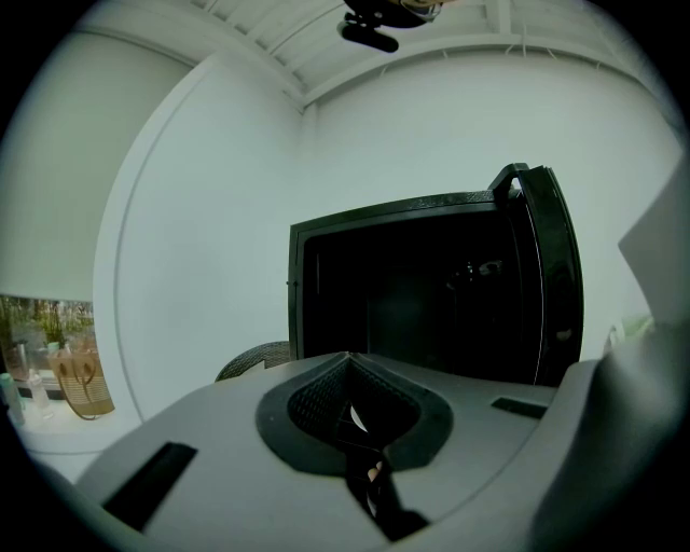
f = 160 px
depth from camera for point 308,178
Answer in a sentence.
The distance from the camera to point 308,178 is 103.2 cm.

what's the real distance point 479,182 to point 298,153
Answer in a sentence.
The 3D distance between point 479,182 and point 298,153 comes to 125.7 cm.

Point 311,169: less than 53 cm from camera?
no

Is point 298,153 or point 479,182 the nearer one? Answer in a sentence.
Of point 298,153 and point 479,182, the camera is closer to point 479,182.

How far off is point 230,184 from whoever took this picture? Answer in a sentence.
The estimated depth of point 230,184 from the camera is 68.7 cm.

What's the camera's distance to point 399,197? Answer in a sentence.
The estimated depth of point 399,197 from the camera is 75.2 cm.

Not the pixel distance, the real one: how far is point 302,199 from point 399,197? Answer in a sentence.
In the real scene, point 302,199 and point 399,197 are separated by 64.2 cm, point to point.

